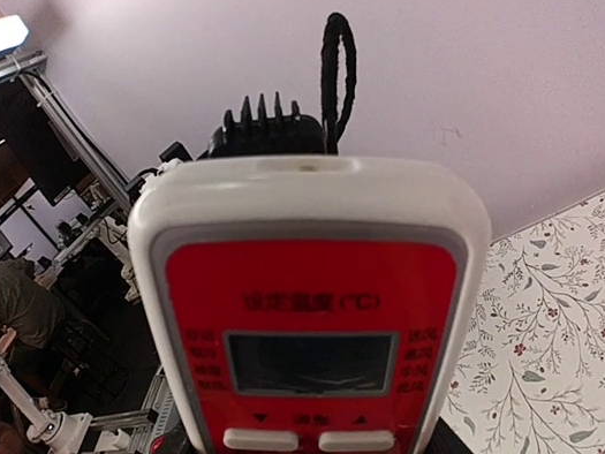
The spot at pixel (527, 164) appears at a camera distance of 0.618 m.
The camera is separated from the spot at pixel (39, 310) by 2.224 m.
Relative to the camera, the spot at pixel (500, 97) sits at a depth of 0.563 m.
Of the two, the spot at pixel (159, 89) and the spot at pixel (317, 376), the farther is the spot at pixel (159, 89).
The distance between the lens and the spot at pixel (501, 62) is 0.532 m.
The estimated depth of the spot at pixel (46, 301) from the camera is 2.325 m.
